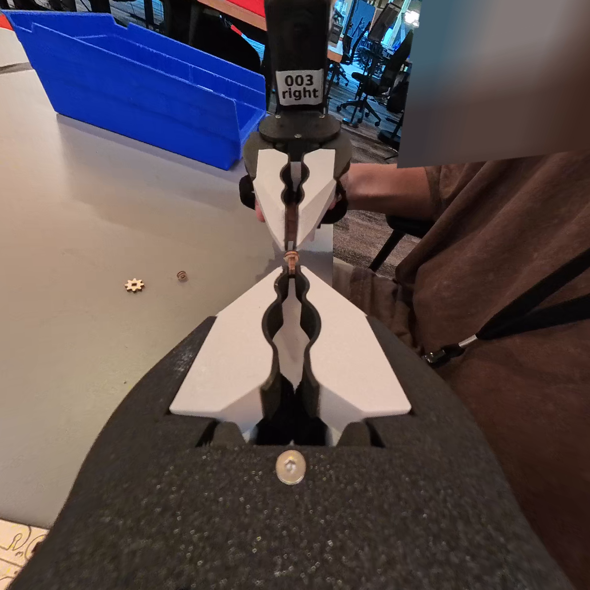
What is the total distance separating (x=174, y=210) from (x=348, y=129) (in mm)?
3745

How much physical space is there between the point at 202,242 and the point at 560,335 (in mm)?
323

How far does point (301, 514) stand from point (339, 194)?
0.238 m

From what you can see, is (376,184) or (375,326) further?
(376,184)

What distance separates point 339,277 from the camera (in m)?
0.380

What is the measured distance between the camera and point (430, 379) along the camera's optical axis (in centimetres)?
7.2

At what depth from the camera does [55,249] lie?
0.760 ft

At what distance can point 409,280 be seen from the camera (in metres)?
0.352

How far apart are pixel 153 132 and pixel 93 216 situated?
0.196 m

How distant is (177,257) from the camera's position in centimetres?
26.7

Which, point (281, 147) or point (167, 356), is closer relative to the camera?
point (167, 356)

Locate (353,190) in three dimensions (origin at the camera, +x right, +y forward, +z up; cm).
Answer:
(7.7, 32.5, 13.7)

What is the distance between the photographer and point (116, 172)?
0.328m

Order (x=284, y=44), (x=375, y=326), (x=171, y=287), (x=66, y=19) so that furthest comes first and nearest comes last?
(x=66, y=19) > (x=171, y=287) > (x=284, y=44) > (x=375, y=326)

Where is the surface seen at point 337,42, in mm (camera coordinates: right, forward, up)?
(286, 1654, 1687)

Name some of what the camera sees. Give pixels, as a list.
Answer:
- dark wooden strip (290, 223)

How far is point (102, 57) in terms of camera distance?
0.311 m

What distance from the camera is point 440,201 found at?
0.328 m
